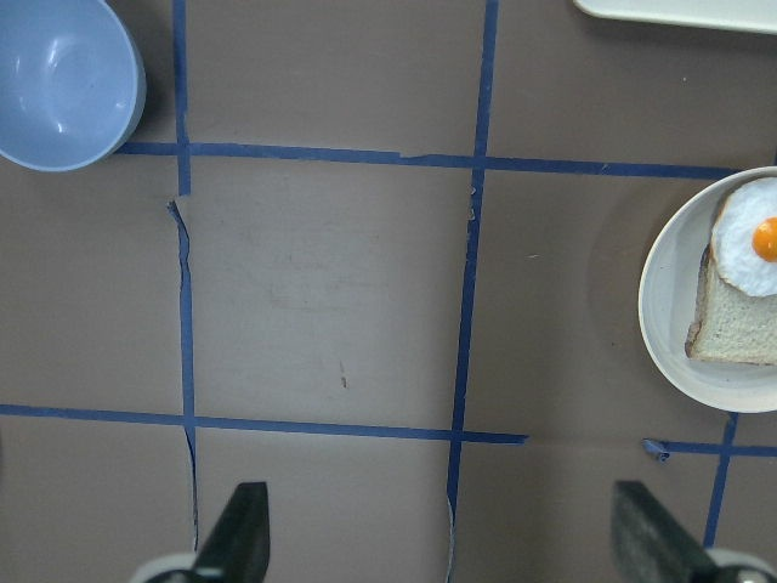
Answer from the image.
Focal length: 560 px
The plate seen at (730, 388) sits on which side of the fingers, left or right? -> Right
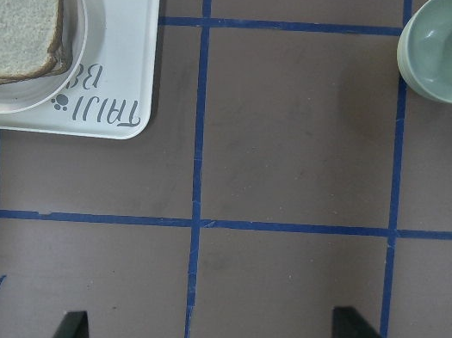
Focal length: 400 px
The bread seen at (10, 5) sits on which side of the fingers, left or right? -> Left
